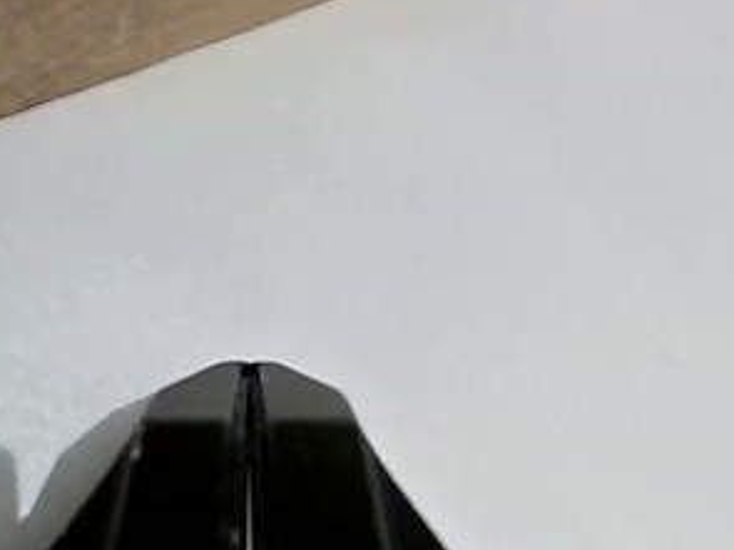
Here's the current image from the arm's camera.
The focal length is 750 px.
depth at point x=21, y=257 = 9.1 centimetres.
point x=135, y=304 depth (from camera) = 9.6 centimetres.
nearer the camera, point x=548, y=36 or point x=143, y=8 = Point x=143, y=8.
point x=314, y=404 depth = 8.9 centimetres.
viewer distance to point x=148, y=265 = 9.9 centimetres.
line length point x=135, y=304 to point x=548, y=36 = 10.0 centimetres.
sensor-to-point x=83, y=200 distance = 9.8 centimetres.
